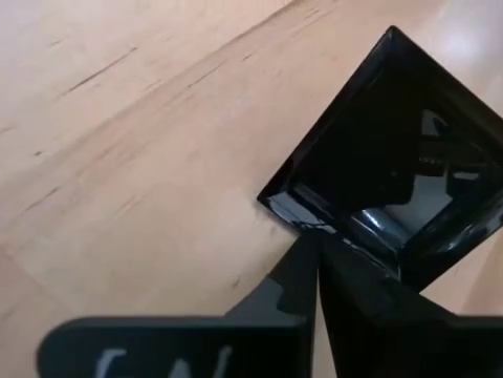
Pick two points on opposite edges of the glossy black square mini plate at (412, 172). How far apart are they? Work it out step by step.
Physical size ≈ 5.6 cm
Opposite edges: (325, 112), (479, 243)
Apparent size = √((479 - 325)² + (243 - 112)²) = 202 px
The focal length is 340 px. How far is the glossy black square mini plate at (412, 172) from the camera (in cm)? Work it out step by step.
Depth = focal length · physical size / apparent size = 340 · 5.6 / 202 = 9.4 cm
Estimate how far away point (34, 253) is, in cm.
8.5
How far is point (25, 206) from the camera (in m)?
0.087
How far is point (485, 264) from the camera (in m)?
0.137
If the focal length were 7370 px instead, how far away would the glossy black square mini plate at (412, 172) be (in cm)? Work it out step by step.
Depth = focal length · physical size / apparent size = 7370 · 5.6 / 202 = 204.3 cm
